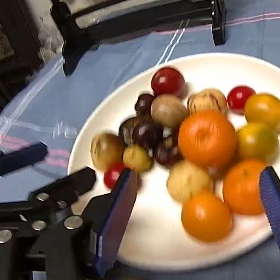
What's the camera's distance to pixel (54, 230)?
8.0 centimetres
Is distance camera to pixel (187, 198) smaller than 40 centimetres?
yes
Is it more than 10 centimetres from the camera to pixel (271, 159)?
yes
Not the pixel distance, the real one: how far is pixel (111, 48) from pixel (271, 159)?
41.8 centimetres
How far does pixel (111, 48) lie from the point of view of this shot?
51.0 centimetres
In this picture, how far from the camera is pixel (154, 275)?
19.1 centimetres
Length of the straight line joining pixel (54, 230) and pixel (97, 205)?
2.2 centimetres
